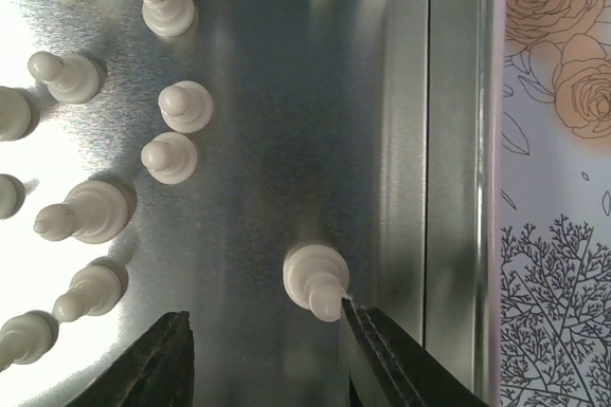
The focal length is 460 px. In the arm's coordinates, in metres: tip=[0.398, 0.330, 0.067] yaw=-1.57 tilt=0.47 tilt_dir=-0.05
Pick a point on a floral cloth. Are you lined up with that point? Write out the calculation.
Floral cloth: at (606, 167)
Where the gripper would land: (274, 286)
Offset right in the image ~ 0.108 m
Offset up in the image ~ 0.036 m
Image right, in the arm's axes = (cos(yaw), sin(yaw)) = (cos(-1.57), sin(-1.57)) = (0.001, -1.000)
Image up, in the arm's axes = (-sin(yaw), cos(yaw)) = (1.000, 0.001)
Move = offset right * image right + offset up * image up = 0.108 * (0.001, -1.000) + 0.036 * (1.000, 0.001) = (0.036, -0.108) m
Goal = tip + move = (0.398, 0.330) + (0.036, -0.108) = (0.434, 0.222) m
Length of the move = sqrt(0.036**2 + (-0.108)**2) = 0.114 m
Lined up (within 0.02 m)? 0.114 >= 0.02, so no
